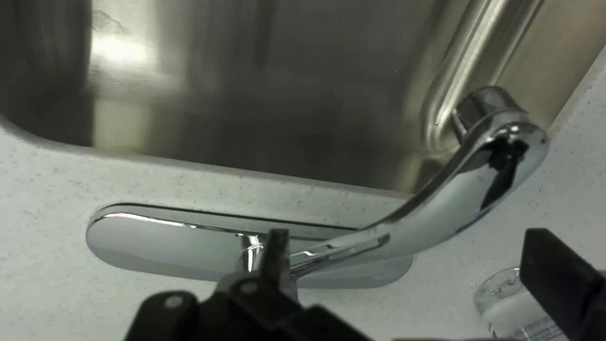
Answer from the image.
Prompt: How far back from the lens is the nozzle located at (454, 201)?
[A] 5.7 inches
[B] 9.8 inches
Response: [A]

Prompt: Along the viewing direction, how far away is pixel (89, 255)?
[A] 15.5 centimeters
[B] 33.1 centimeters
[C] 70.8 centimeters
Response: [B]

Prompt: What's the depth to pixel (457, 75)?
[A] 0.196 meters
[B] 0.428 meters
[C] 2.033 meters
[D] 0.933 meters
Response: [B]

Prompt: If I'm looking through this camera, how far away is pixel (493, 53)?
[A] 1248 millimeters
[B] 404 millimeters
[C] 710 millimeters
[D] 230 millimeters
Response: [B]

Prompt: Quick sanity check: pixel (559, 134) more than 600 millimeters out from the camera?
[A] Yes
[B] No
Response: [B]

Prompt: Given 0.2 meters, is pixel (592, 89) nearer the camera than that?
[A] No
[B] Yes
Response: [A]

